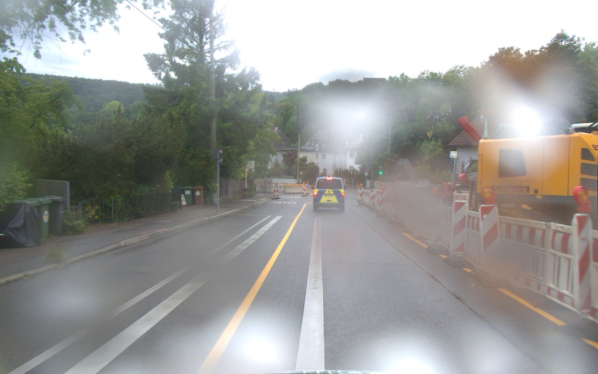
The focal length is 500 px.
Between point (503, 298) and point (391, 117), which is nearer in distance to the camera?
point (503, 298)

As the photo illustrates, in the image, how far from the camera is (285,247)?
41.5 feet

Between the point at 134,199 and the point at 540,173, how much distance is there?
14774 mm

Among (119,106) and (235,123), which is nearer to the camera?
(119,106)

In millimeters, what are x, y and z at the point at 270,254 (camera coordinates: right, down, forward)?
(-755, 1511, 11283)

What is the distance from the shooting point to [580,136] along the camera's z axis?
409 inches

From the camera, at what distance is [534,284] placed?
24.4 ft

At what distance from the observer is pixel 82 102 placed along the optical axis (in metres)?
33.0

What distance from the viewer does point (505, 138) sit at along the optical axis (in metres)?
11.9

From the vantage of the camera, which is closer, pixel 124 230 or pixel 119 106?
pixel 124 230

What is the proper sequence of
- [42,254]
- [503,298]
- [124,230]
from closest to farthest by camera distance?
[503,298] < [42,254] < [124,230]

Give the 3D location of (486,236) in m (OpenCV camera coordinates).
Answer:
(3.04, 0.83, 8.39)

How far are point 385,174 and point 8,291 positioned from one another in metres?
69.0

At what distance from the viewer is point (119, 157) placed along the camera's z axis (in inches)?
705

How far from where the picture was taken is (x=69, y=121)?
33.4m

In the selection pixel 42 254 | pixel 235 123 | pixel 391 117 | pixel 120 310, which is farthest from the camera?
pixel 391 117

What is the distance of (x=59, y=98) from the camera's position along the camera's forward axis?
32.6m

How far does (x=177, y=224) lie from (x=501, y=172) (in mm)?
10618

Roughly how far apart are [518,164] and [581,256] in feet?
21.3

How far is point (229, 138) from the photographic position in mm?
37016

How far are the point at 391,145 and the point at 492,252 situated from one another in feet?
235

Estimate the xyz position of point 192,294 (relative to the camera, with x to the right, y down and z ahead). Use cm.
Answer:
(-156, 148, 703)

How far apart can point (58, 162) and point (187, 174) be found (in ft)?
45.5
